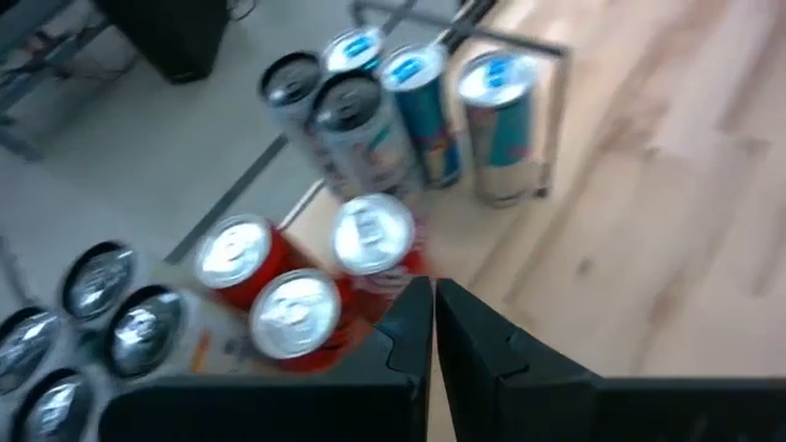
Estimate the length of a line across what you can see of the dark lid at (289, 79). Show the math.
Real size: about 5.0 cm
Opposite edges: (262, 97), (319, 60)
Apparent size = sqrt((319 - 262)^2 + (97 - 60)^2) = 68 px
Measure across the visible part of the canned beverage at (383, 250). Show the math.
Real size: about 5.3 cm
Opposite edges: (344, 270), (421, 233)
Apparent size = sqrt((421 - 344)^2 + (270 - 233)^2) = 85 px
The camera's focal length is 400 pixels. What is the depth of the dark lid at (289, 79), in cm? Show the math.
Distance from the camera = focal length * real size / apparent size = 400 * 5.0 / 68 = 29.4 cm
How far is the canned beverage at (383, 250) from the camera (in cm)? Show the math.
Distance from the camera = focal length * real size / apparent size = 400 * 5.3 / 85 = 24.9 cm
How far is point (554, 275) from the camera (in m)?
0.374
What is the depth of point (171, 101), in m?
2.158
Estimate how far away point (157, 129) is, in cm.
207.3
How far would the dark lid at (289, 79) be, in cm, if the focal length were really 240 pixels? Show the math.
Distance from the camera = focal length * real size / apparent size = 240 * 5.0 / 68 = 17.6 cm
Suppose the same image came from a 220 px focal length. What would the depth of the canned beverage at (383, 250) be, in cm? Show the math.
Distance from the camera = focal length * real size / apparent size = 220 * 5.3 / 85 = 13.7 cm
